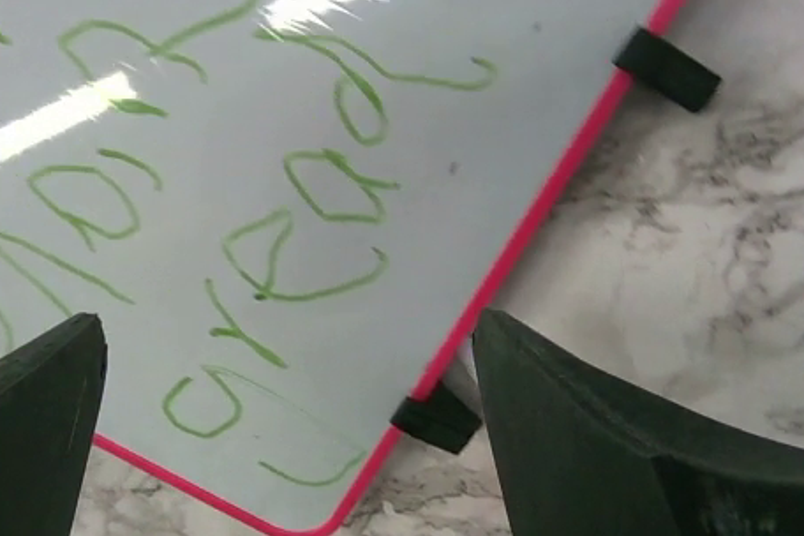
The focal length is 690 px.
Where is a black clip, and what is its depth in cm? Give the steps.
Location: (651, 60)
Edges: (626, 44), (710, 100)
Size in the image = √((710 − 626)² + (100 − 44)²) = 101 px
Physical size ≈ 3.1 cm
Distance from the camera = focal length × physical size ÷ size in the image = 690 × 3.1 ÷ 101 = 21.2 cm
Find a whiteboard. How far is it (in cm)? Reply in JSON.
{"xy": [231, 83], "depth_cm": 24.1}
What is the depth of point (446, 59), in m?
0.224
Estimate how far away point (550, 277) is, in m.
0.262
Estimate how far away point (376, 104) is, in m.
0.234
